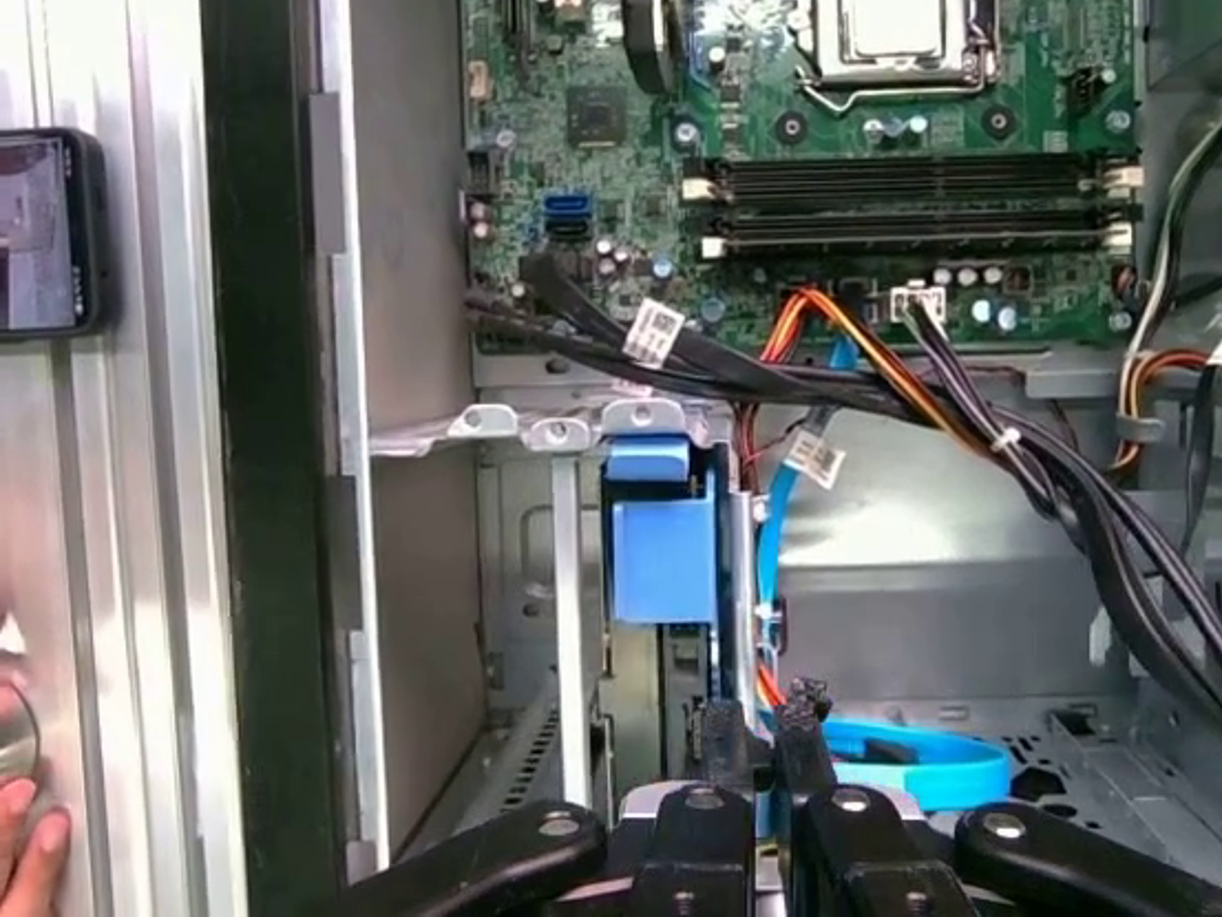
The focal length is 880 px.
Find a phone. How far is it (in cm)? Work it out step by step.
Pixel: (51, 166)
Edges: (54, 129), (54, 336)
Apparent size = 336 - 129 = 207 px
Physical size: about 7.9 cm
Depth = focal length * physical size / apparent size = 880 * 7.9 / 207 = 33.6 cm
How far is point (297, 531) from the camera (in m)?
0.169
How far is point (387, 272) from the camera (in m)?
0.240
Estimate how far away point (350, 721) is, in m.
0.177
